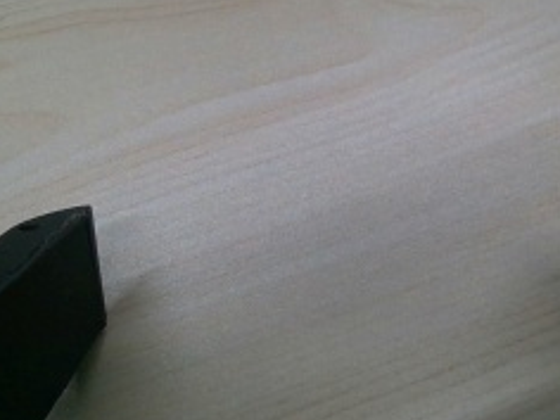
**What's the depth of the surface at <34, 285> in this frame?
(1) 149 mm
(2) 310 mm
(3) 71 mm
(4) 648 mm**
3

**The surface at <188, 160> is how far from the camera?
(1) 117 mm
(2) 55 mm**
1

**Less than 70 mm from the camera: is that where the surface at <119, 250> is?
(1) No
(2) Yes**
1

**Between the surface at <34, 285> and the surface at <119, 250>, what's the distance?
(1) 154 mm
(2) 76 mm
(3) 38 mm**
3

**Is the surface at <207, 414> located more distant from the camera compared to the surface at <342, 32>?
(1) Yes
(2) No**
2

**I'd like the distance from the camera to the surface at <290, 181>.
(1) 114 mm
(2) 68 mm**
1

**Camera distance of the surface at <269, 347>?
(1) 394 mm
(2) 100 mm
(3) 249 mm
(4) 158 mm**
2

